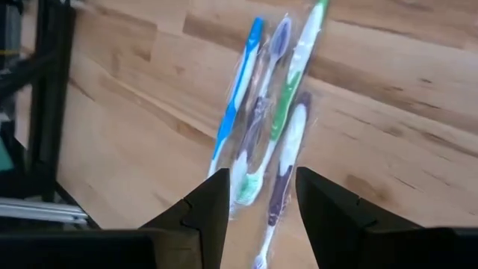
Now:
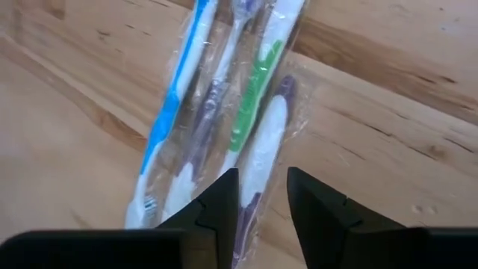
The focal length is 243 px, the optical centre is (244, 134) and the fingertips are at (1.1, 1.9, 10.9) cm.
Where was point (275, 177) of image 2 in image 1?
[301, 155]
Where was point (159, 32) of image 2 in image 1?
[218, 67]
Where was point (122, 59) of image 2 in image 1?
[193, 85]
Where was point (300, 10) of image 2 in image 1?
[311, 52]
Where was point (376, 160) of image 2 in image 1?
[361, 139]
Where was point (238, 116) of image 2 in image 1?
[275, 118]
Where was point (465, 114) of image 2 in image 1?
[410, 108]
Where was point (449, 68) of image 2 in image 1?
[399, 82]
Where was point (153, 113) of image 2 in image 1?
[217, 120]
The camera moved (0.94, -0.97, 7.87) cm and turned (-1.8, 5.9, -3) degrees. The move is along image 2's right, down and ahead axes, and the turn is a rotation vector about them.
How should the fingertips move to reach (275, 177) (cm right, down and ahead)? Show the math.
Same point in image 1: (301, 155)
Lens distortion: small
Without the rotation = (301, 155) rotated by (1.8, -5.9, 3) degrees = (274, 149)
Parallax in y = 149 - 177 = -28 px
Pixels from centre = 149 - 134 = 15 px
Depth = (focal length * move down - pixels from centre * move ahead) / parallax = (243 * (-0.97) - 15 * 7.87) / (-28) = (-235.71 - 118.05) / (-28) = -353.76 / (-28) = 12.6 cm
Right of the camera = (x - centre x) * depth / focal length = (275 - 244) * 12.6 / 243 = 1.6 cm
Down from the camera = (y - centre y) * depth / focal length = (177 - 134) * 12.6 / 243 = 2.2 cm
From the fingertips = (right, down, depth) - fingertips = (1.6, 2.2, 12.6) - (1.1, 1.9, 10.9) = (0.5, 0.3, 1.7) cm
If I closed now, would that point be between the fingertips? maybe
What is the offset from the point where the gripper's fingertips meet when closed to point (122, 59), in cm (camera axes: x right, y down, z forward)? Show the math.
Same point in image 1: (193, 85)
Lens distortion: small
Without the rotation = (193, 85) rotated by (1.8, -5.9, 3) degrees = (169, 72)
Parallax in x = 169 - 122 = 47 px
Pixels from centre = 169 - 244 = -75 px
Depth = (focal length * move right - pixels from centre * move ahead) / parallax = (243 * 0.94 - (-75) * 7.87) / 47 = (228.42 - (-590.25)) / 47 = 818.67 / 47 = 17.4 cm
Right of the camera = (x - centre x) * depth / focal length = (122 - 244) * 17.4 / 243 = -8.7 cm
Down from the camera = (y - centre y) * depth / focal length = (59 - 134) * 17.4 / 243 = -5.4 cm
From the fingertips = (right, down, depth) - fingertips = (-8.7, -5.4, 17.4) - (1.1, 1.9, 10.9) = (-9.8, -7.3, 6.5) cm
If I closed now, would that point be between the fingertips? no
